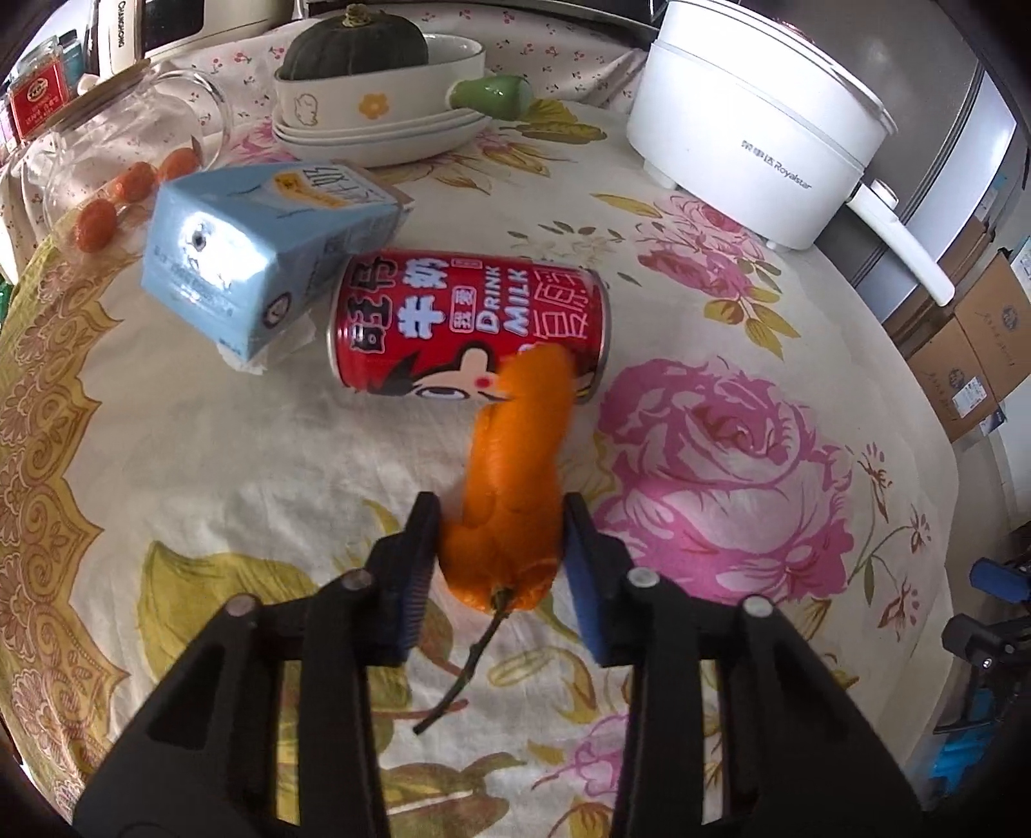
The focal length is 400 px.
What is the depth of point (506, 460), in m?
0.104
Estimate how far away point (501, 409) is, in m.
0.110
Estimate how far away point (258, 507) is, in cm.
11.4
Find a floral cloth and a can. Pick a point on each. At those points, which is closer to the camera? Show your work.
Floral cloth: at (757, 440), depth ≈ 15.6 cm
Can: at (427, 324), depth ≈ 10.9 cm
Depths: 10.9 < 15.6
Closer to the camera: can
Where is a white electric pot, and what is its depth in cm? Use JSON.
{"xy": [742, 115], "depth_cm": 17.8}
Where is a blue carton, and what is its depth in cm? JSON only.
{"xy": [245, 245], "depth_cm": 7.1}
